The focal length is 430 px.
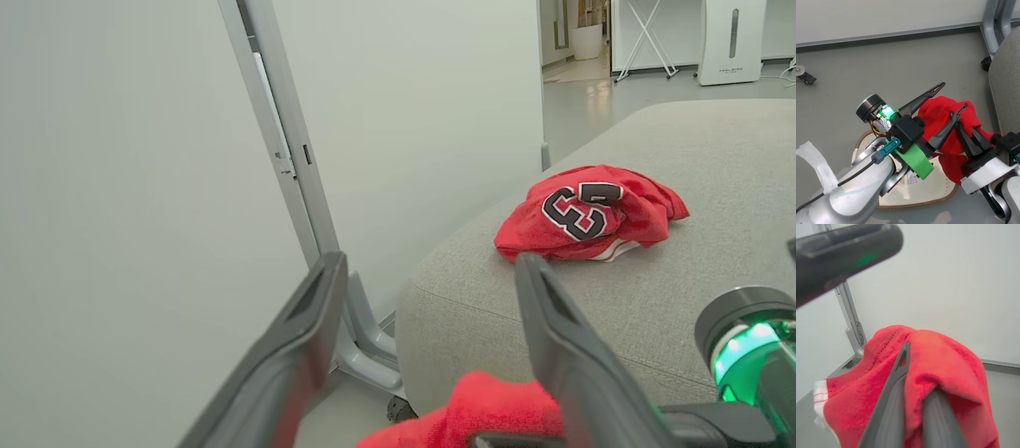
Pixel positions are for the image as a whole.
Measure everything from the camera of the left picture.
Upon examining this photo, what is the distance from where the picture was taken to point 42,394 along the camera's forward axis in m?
0.511

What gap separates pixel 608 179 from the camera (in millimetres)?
452

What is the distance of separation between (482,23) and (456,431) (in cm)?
115.1

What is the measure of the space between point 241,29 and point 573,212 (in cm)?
55.2

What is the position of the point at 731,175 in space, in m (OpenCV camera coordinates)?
(0.489, -0.071, 0.590)

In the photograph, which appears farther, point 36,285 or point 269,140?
point 269,140

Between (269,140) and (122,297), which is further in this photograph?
(269,140)

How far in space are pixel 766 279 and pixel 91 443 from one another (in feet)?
2.699

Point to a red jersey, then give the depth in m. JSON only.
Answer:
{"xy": [591, 212], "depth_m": 0.447}

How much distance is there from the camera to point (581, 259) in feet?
1.603

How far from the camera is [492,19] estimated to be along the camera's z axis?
1.127 m

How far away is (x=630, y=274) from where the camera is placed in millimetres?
448

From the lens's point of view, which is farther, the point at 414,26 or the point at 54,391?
the point at 414,26

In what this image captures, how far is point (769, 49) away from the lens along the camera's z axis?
260.0 cm

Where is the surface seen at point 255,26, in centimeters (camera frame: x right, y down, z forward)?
(-22.0, -30.6, 67.7)

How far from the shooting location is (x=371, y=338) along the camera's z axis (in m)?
0.879

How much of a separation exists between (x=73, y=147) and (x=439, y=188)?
2.378 ft

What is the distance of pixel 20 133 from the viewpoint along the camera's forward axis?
1.576 ft
